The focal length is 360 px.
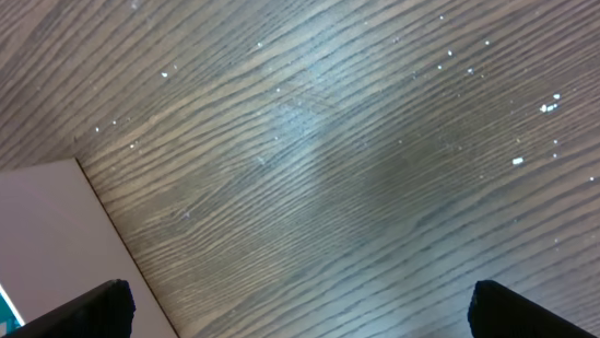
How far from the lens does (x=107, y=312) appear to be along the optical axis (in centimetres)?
8.4

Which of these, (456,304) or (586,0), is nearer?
(586,0)

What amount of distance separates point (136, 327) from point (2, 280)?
10.3 centimetres

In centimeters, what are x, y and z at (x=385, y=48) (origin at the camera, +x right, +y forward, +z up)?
(5.8, 24.1, 8.2)

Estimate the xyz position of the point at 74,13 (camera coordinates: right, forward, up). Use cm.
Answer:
(-17.6, 27.3, 12.1)

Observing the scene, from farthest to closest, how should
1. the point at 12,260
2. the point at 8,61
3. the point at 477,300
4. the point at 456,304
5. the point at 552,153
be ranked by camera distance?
1. the point at 8,61
2. the point at 456,304
3. the point at 552,153
4. the point at 12,260
5. the point at 477,300

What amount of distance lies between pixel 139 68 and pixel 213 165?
95 millimetres

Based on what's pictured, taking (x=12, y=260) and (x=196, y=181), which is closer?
(x=12, y=260)

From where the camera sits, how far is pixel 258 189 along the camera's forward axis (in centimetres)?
27.4

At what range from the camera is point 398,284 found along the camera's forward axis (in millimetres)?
270

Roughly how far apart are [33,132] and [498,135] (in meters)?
0.367

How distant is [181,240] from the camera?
29.4 cm

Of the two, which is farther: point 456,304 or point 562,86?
point 456,304

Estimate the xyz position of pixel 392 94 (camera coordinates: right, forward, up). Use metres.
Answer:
(0.064, 0.246, 0.051)

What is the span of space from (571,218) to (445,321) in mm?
114

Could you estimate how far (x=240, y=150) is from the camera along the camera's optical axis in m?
0.271

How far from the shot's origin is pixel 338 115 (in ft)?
0.834

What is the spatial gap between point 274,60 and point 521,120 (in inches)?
6.80

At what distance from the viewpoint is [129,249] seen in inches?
11.96

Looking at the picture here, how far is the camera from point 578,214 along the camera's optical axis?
240mm

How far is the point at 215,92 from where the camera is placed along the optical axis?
0.873ft

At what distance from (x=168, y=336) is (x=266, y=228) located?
0.132 meters

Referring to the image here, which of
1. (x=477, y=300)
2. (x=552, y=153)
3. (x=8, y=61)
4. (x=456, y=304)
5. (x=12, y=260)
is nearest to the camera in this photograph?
(x=477, y=300)
